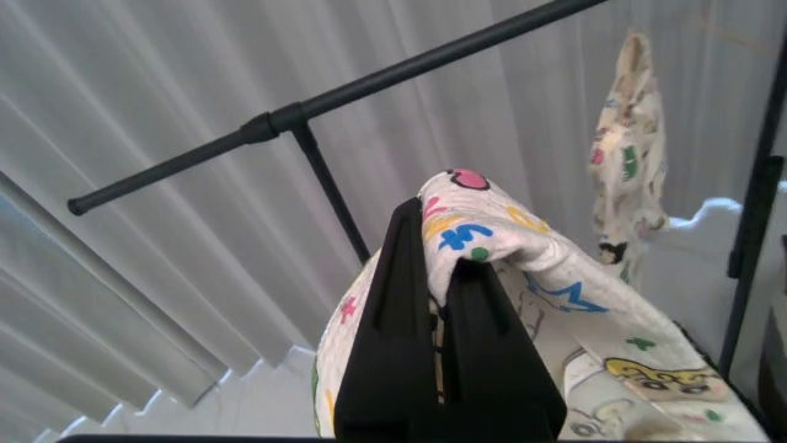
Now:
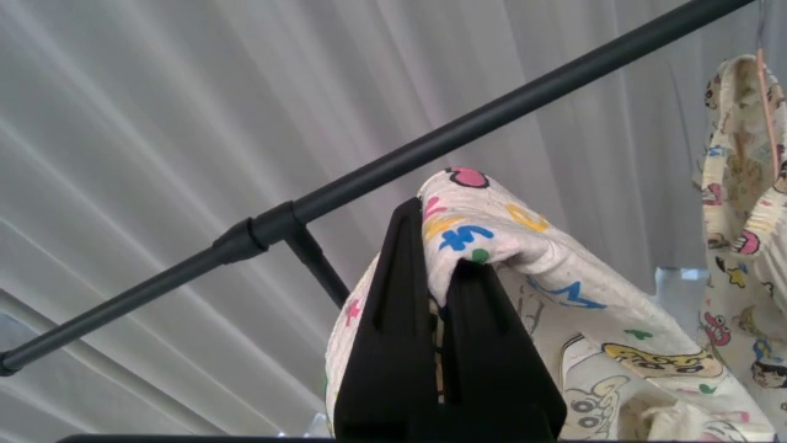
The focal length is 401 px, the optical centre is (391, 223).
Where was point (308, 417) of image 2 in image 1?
[285, 346]
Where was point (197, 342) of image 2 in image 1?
[192, 261]
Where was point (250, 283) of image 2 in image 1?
[244, 211]
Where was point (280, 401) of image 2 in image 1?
[261, 327]
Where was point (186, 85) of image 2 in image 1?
[207, 21]
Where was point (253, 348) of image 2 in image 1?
[242, 273]
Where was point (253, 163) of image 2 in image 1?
[258, 98]
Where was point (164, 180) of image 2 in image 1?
[179, 105]
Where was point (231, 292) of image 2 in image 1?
[227, 217]
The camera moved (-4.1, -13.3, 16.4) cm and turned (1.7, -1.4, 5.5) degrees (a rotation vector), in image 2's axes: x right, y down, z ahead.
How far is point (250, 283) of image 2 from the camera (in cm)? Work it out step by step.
Same point in image 1: (244, 211)
Lens distortion: small
With the camera's turn undone = (244, 211) rotated by (-1.7, 1.4, -5.5) degrees = (255, 236)
Disparity in y = 236 - 283 = -47 px
Pixels from centre = 236 - 223 = 13 px
Depth = (focal length · move down - pixels from centre · move ahead) / disparity = (401 · (-13.3) - 13 · 16.4) / (-47) = (-5333.3 - 213.2) / (-47) = -5546.5 / (-47) = 118.0 cm
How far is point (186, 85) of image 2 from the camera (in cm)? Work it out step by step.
Same point in image 1: (207, 21)
Lens distortion: small
With the camera's turn undone = (207, 21) rotated by (-1.7, 1.4, -5.5) degrees = (204, 55)
Disparity in y = 55 - 85 = -30 px
Pixels from centre = 55 - 223 = -168 px
Depth = (focal length · move down - pixels from centre · move ahead) / disparity = (401 · (-13.3) - (-168) · 16.4) / (-30) = (-5333.3 - (-2755.2)) / (-30) = -2578.1 / (-30) = 85.9 cm
